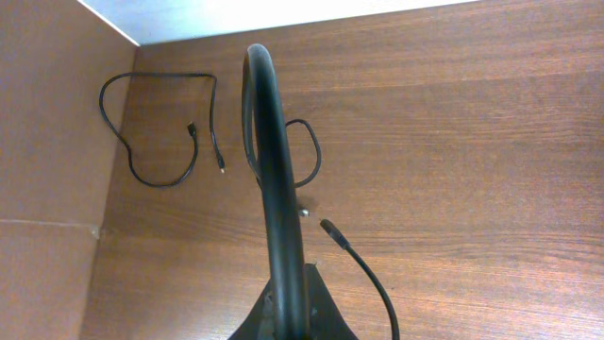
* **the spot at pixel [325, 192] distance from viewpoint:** 507mm
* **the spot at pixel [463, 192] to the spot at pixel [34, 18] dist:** 744mm
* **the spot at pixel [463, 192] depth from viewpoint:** 452mm
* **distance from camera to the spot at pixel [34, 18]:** 506mm
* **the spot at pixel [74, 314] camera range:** 555mm
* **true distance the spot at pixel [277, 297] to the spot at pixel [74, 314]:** 686mm
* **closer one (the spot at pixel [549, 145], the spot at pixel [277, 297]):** The spot at pixel [277, 297]
